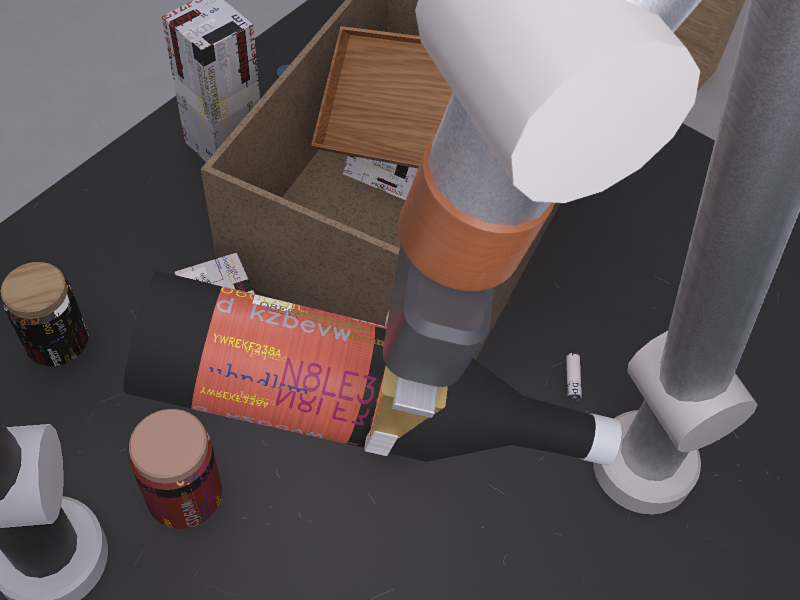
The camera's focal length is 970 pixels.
Prompt: Assess if the jar seen at column 44, row 313 is at a larger distance from the camera than the bottle seen at column 326, row 377. Reply YES or NO.
Response: YES

Prompt: If you measured from the camera, would the box seen at column 211, row 70 or the point at column 613, row 160 be closer?
Response: the point at column 613, row 160

Prompt: What depth would a depth sensor at the camera report for the point at column 705, row 278? In millimeters, please. Roughly is fine. Don't use digits.
Response: six hundred forty-five millimetres

Prompt: Distance of the point at column 705, row 278 relative to the box seen at column 211, row 70? In millimeters, please. Roughly is fine. Don't use digits.
Response: six hundred six millimetres

Prompt: Say the depth of the point at column 521, row 90. In millimeters, please. Roughly is fine. Don't use digits.
Response: three hundred twenty-six millimetres

Prompt: Need to know the nearer one: the point at column 235, row 226 or the point at column 144, row 438.
Response: the point at column 144, row 438

